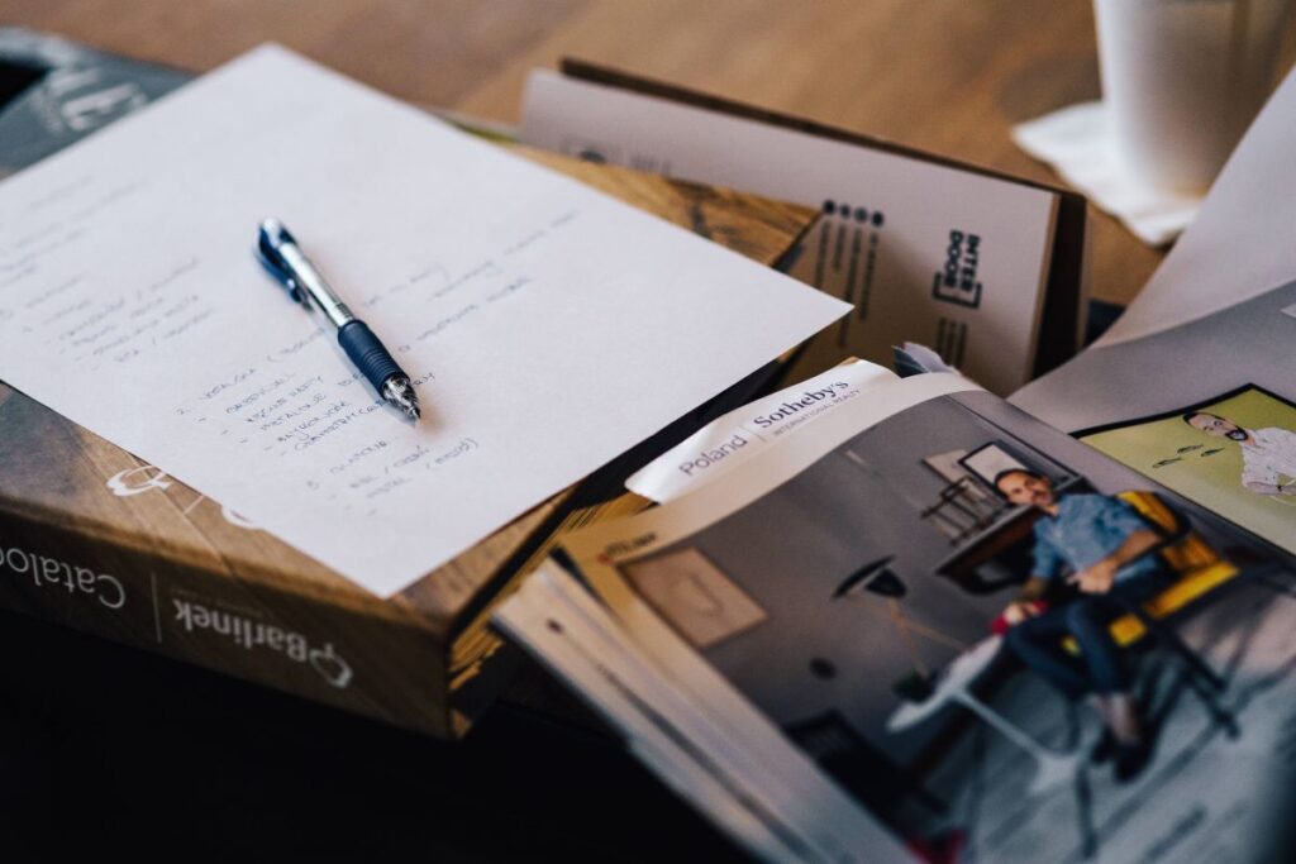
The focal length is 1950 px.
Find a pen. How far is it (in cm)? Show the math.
Pixel: (337, 315)
Opposite edges: (262, 224), (418, 419)
Size in pixels = √((418 - 262)² + (419 - 224)²) = 250 px
Physical size ≈ 11.2 cm
Distance from the camera = focal length · physical size / size in pixels = 1950 · 11.2 / 250 = 87.4 cm
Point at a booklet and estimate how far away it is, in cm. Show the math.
Pixel: (868, 223)
Opposite edges: (534, 75), (1082, 320)
Size in pixels = √((1082 - 534)² + (320 - 75)²) = 600 px
Physical size ≈ 30.5 cm
Distance from the camera = focal length · physical size / size in pixels = 1950 · 30.5 / 600 = 99.1 cm
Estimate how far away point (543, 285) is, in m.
0.912
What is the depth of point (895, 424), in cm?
81.0
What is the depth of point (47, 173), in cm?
99.6
